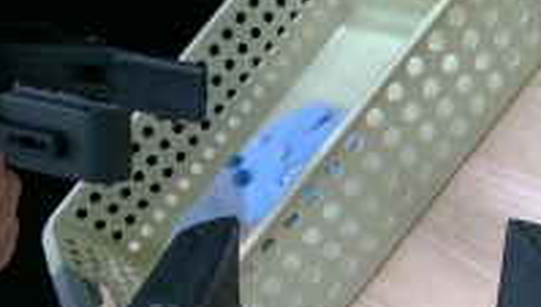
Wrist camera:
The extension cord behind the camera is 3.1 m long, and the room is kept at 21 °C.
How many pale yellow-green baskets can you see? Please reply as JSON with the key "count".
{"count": 1}
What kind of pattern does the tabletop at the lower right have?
It has a light wood-grain pattern.
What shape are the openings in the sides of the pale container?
The openings are round.
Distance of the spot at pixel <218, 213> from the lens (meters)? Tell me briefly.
The spot at pixel <218, 213> sits 0.386 m from the camera.
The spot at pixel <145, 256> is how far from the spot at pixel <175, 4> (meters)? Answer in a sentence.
The distance separating the spot at pixel <175, 4> and the spot at pixel <145, 256> is roughly 0.403 m.
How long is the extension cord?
3.1 m
